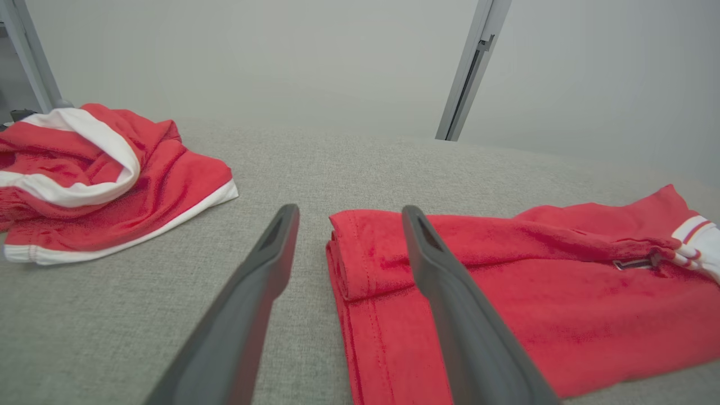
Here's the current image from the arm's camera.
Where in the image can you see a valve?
no valve in view
Where in the image can you see a red cloth?
[535, 292]
